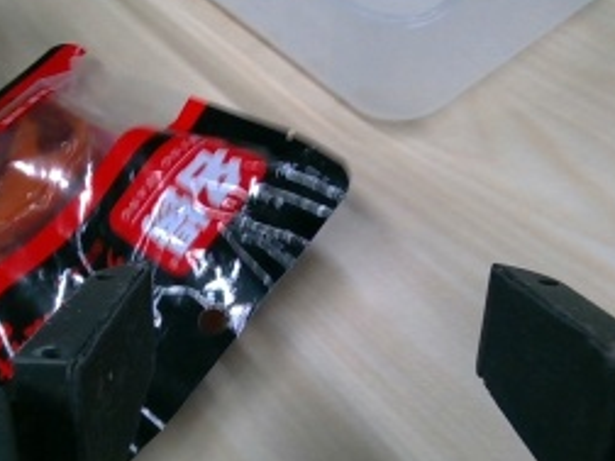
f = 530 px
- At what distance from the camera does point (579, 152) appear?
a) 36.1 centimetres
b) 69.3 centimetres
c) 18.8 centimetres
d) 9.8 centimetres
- c
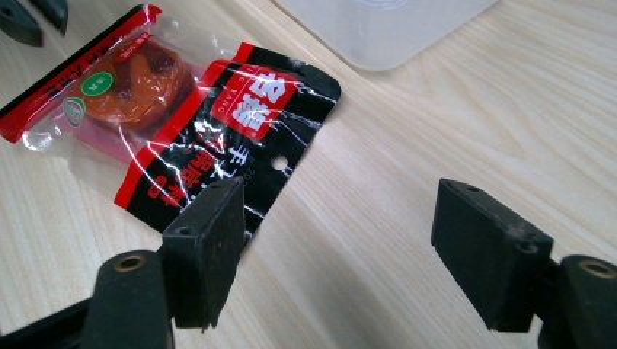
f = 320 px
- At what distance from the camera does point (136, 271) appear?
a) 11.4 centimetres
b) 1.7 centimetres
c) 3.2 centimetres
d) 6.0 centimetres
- d
